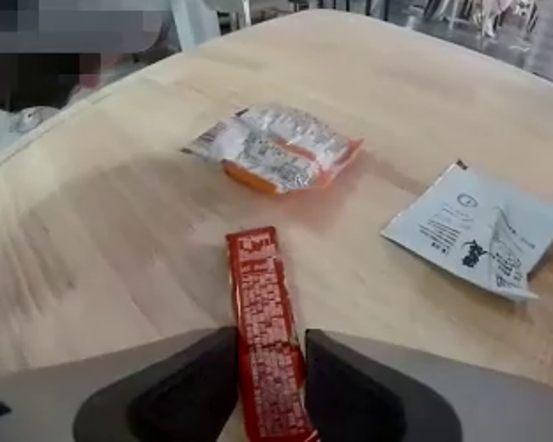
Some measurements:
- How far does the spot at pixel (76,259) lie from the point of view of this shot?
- 14.0 centimeters
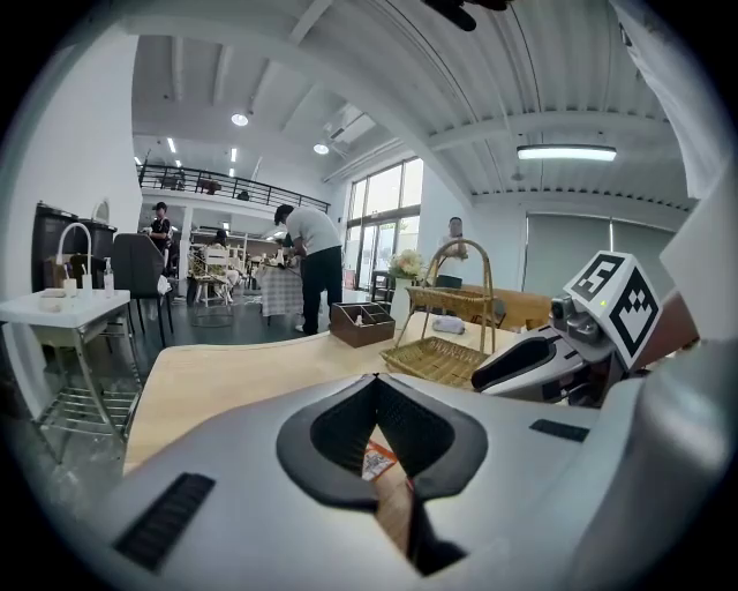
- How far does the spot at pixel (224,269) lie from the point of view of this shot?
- 208.6 centimeters
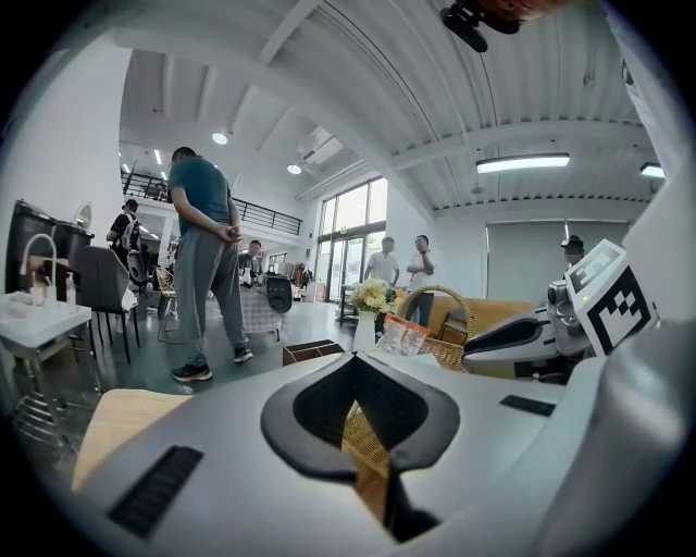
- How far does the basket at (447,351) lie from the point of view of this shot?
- 29.3 centimeters
